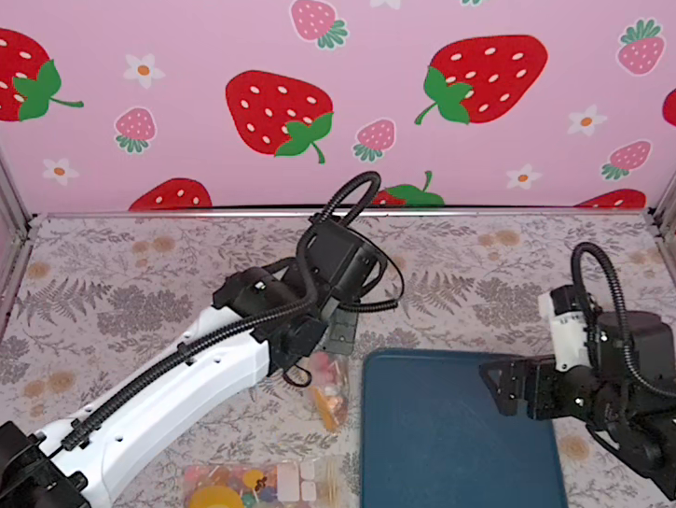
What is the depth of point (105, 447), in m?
0.47
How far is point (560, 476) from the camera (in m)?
0.92
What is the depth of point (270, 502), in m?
0.90
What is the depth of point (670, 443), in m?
0.58
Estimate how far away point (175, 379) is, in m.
0.51
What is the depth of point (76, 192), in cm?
122.9
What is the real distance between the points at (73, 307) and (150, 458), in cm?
67.4
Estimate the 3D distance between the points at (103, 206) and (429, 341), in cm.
65.1
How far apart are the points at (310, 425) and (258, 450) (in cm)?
8.3
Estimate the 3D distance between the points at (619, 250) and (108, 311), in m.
0.89
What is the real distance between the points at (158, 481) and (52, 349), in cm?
28.9
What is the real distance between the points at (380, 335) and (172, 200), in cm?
48.5
